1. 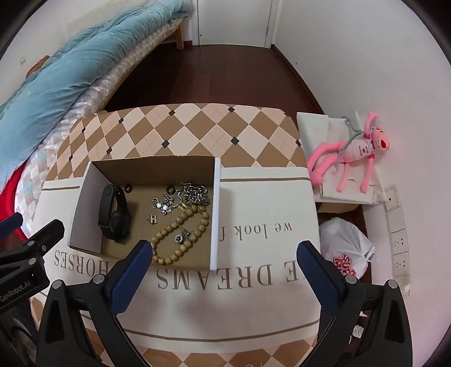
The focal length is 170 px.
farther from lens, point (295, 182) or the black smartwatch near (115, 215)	point (295, 182)
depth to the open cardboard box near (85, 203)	17.3cm
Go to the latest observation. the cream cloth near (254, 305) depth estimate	18.6cm
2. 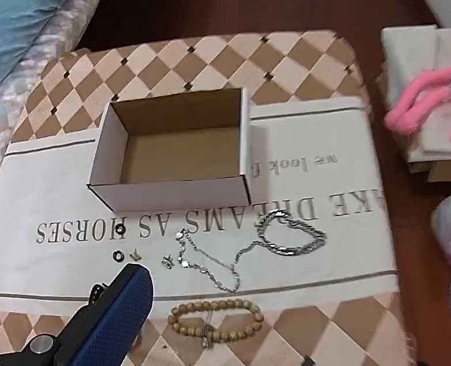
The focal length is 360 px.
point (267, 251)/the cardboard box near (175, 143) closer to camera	point (267, 251)
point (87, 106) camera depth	54.0cm
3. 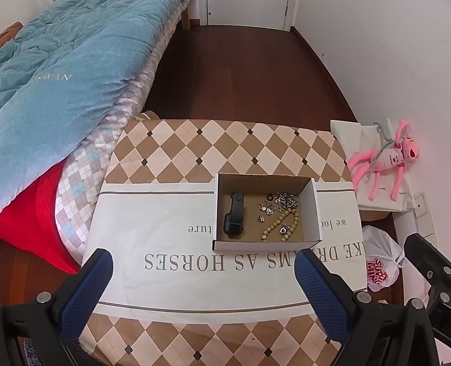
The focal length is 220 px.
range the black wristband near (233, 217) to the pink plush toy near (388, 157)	79.3cm
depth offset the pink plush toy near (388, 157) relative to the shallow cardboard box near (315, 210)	37.9cm
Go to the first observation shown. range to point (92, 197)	18.8cm
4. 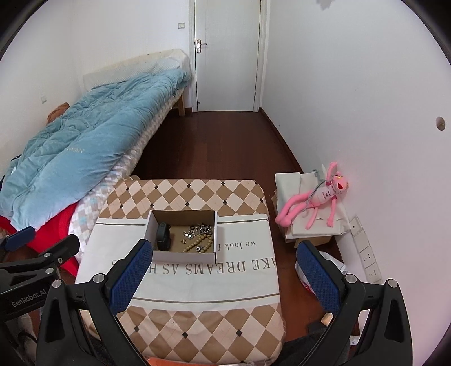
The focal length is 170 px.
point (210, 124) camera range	196.7cm
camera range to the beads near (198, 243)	45.3cm
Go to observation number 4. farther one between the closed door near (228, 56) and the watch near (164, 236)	the closed door
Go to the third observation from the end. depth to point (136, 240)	41.7cm
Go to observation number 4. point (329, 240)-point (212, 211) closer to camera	point (212, 211)
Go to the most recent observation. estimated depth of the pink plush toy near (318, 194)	82.2cm
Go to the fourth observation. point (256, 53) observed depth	166.2cm
